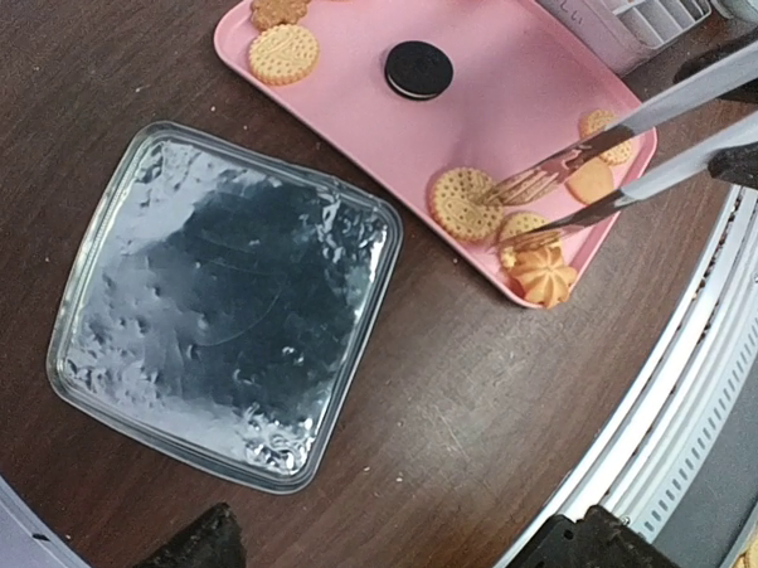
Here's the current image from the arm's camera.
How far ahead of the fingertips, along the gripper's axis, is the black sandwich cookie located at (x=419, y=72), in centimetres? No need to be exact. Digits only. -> 23
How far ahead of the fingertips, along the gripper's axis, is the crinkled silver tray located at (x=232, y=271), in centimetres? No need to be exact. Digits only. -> 16
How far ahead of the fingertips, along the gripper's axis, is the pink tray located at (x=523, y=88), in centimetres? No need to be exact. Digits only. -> 26
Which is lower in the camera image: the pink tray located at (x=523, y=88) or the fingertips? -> the fingertips
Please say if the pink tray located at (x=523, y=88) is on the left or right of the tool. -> right
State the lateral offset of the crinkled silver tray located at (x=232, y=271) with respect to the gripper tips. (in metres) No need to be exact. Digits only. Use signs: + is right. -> -0.10
